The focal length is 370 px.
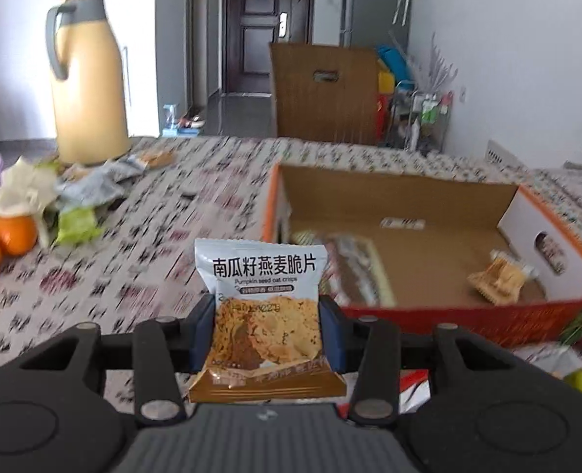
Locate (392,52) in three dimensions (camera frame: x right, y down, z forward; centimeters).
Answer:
(76.0, -132.7, 235.1)

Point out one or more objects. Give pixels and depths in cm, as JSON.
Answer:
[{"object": "cardboard box", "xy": [422, 190], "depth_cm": 41.6}, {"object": "patterned tablecloth", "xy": [80, 308], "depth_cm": 28.0}, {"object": "yellow thermos", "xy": [87, 83], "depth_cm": 48.0}, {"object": "small tan snack", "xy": [498, 278], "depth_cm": 31.5}]

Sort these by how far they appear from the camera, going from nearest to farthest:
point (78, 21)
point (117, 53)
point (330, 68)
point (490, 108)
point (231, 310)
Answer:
point (231, 310) → point (78, 21) → point (117, 53) → point (330, 68) → point (490, 108)

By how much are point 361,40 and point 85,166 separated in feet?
8.971

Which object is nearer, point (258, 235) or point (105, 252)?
point (105, 252)

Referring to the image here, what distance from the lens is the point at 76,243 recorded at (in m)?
0.360

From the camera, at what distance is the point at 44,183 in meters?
0.372

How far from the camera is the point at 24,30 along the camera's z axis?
2073 mm

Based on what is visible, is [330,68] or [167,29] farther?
[167,29]

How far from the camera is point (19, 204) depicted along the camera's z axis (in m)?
0.317

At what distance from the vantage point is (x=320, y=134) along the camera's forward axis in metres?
1.186

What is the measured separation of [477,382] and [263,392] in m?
0.084

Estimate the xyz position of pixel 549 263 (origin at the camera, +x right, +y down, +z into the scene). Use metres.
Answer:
(0.290, 0.034, 0.334)

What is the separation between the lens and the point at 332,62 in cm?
111.6

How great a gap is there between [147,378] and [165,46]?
300.8cm

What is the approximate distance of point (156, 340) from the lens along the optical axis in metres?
0.087

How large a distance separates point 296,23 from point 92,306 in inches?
182.21

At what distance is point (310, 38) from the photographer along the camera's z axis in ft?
13.480
